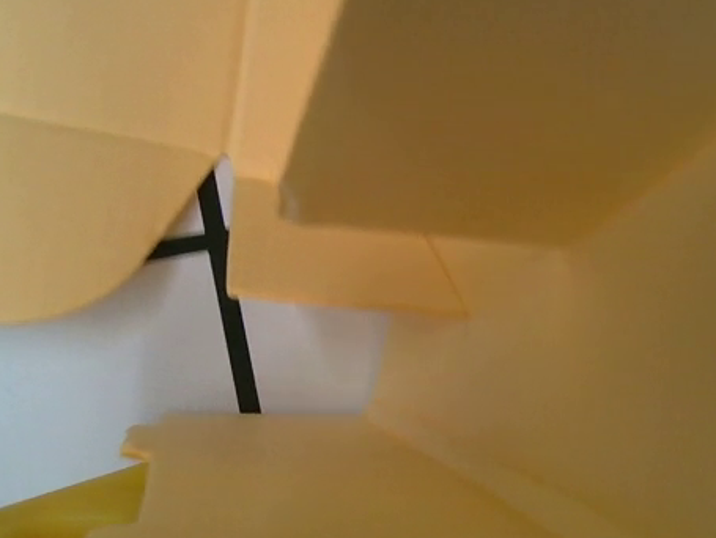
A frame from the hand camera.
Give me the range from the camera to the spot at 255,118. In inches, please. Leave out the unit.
4.9
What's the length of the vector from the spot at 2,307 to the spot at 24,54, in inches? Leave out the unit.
1.8
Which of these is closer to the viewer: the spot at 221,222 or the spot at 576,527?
spot at 576,527
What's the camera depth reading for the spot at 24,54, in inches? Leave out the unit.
4.5
